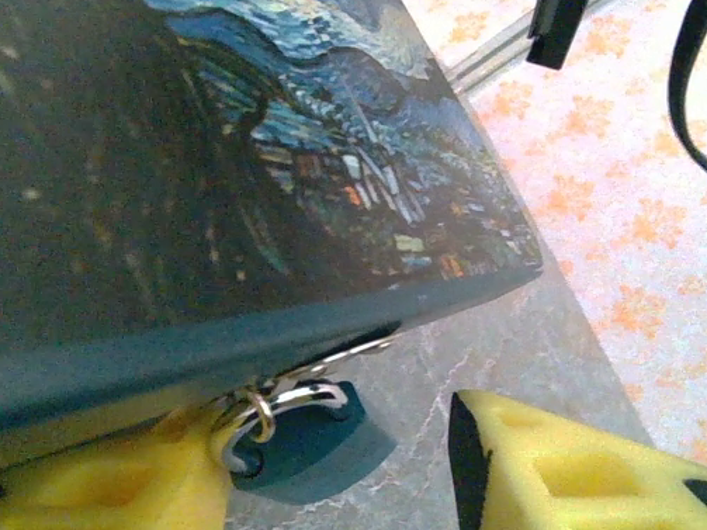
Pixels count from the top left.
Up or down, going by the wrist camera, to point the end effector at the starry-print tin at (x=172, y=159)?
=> Up.
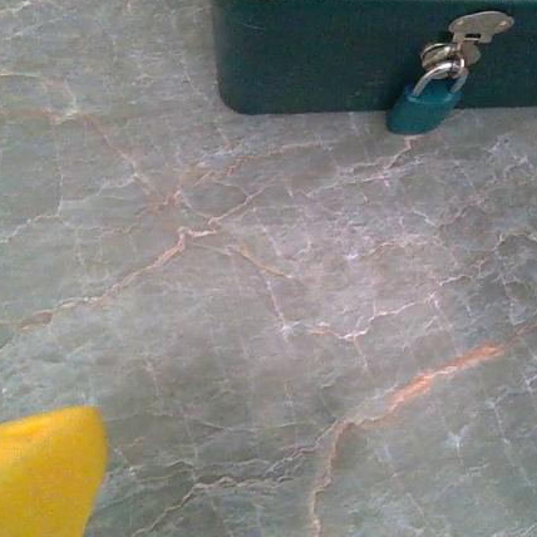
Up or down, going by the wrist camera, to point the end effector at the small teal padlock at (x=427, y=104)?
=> Up.
